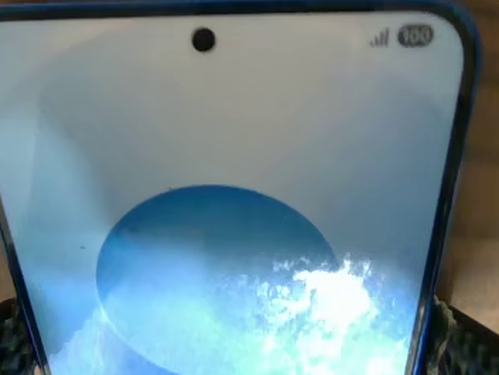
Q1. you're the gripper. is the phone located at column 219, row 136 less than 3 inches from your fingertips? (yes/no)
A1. Yes.

